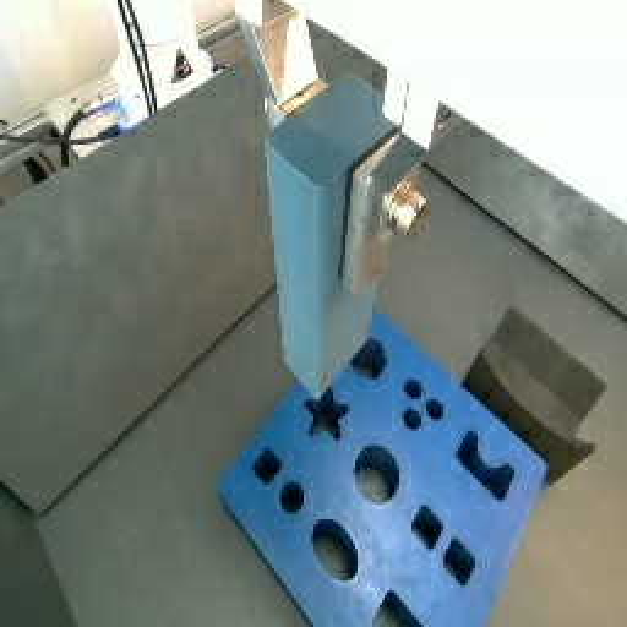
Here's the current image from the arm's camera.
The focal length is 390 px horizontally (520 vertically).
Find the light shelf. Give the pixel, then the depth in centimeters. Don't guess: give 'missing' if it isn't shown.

missing

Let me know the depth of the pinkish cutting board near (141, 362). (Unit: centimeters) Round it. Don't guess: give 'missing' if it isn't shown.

missing

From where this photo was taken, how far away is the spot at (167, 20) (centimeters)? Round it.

53 centimeters.

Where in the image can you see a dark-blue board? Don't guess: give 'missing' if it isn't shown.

(258, 466)

